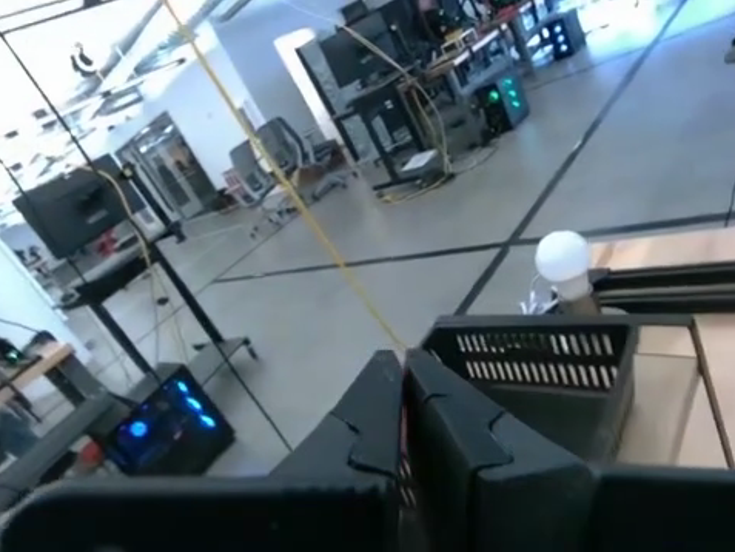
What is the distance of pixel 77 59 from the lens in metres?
4.986

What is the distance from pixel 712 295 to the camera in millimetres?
561

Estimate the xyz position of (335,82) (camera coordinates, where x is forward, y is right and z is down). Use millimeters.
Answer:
(4627, -305, -1795)

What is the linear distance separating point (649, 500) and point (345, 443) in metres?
0.038

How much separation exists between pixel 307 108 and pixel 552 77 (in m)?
2.704

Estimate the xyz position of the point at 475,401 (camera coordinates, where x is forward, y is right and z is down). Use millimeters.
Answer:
(79, 17, 20)

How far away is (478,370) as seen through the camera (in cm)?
39.7

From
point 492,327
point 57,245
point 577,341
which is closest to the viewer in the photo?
point 577,341

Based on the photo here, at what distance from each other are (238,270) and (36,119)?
247.5cm

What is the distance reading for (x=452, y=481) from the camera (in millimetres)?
68

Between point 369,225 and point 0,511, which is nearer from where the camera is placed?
point 0,511

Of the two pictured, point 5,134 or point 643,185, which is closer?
point 643,185

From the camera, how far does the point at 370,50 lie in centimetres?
452.2

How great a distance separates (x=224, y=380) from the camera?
3.067 m

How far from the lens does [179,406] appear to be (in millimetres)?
2258

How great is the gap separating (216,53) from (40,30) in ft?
5.572

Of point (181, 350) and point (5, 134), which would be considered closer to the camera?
point (181, 350)

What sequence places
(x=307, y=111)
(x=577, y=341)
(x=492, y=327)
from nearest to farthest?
(x=577, y=341) < (x=492, y=327) < (x=307, y=111)

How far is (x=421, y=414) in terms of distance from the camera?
8.2cm

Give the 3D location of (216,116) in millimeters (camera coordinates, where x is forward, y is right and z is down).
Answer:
(5750, -1765, -1862)

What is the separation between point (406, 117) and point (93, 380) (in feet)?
12.003

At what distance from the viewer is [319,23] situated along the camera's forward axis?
5.424 meters

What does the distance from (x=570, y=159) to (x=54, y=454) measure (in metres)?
3.456
